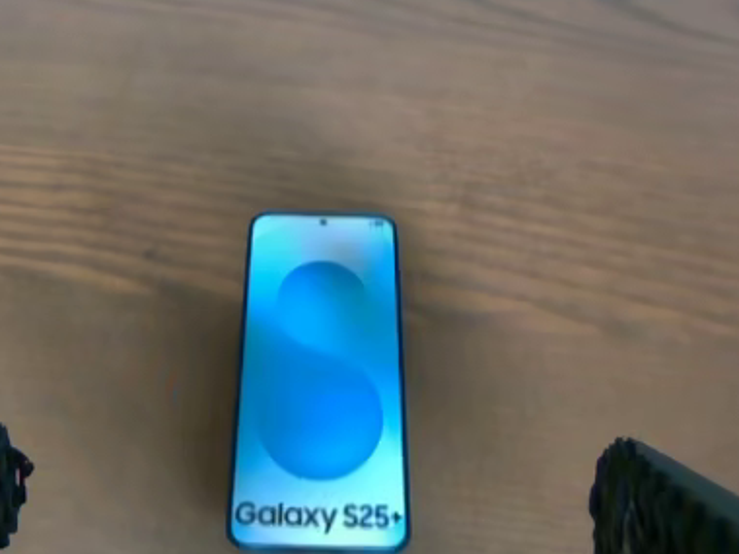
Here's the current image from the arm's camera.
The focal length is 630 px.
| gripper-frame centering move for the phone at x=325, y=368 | 0.4 inches right, 4.0 inches down |
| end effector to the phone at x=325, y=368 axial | 6.4 inches |
